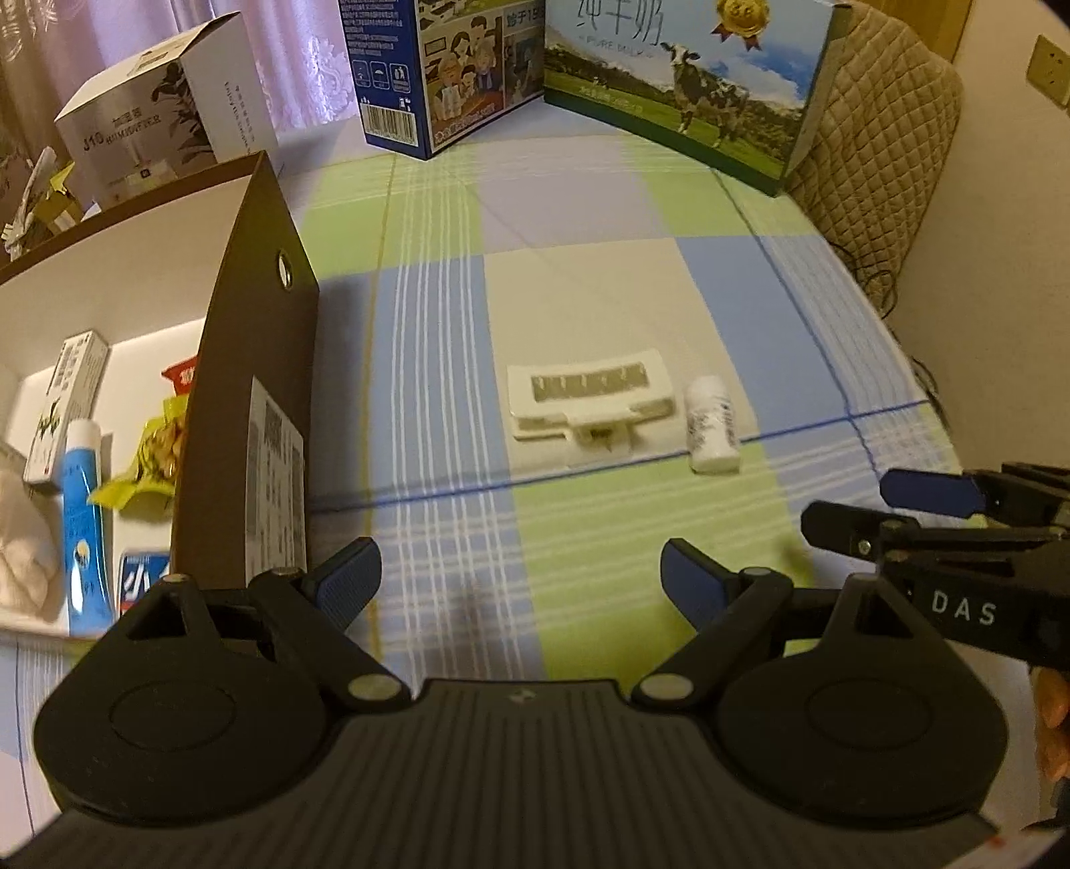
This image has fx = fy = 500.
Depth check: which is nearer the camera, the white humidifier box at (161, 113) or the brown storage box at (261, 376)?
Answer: brown storage box
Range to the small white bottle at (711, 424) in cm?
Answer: 24.4
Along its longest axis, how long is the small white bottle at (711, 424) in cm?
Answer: 5.3
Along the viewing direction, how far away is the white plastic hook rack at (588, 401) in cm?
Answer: 25.0
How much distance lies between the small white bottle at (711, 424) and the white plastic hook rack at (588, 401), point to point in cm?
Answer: 6.5
